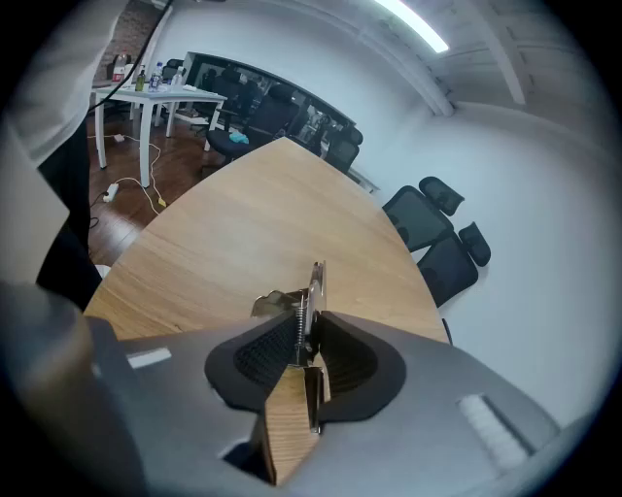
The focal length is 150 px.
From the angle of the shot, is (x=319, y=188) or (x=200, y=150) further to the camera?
(x=200, y=150)

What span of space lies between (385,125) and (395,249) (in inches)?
79.50

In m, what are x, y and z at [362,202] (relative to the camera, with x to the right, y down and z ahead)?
(0.228, -0.194, 0.605)

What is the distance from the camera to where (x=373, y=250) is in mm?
345

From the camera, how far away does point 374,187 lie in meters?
1.50

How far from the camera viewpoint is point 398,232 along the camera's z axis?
73.4cm

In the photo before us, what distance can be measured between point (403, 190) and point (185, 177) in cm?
161.0

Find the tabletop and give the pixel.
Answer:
[243, 223]

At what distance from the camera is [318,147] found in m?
1.47

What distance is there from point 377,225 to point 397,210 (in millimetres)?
408

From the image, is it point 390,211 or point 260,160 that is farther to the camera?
point 390,211

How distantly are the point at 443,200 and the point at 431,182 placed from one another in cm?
12.3

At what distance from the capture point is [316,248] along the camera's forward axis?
220 mm

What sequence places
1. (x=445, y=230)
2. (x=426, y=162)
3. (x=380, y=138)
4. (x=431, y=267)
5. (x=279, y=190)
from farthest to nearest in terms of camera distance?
(x=380, y=138) > (x=426, y=162) > (x=431, y=267) > (x=445, y=230) > (x=279, y=190)

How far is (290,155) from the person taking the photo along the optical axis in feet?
1.50

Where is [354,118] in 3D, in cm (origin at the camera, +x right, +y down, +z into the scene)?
(56.2, -166.0, 149.4)

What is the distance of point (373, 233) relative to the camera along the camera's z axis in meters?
0.43

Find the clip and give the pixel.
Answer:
[313, 291]

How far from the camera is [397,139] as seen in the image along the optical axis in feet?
4.95
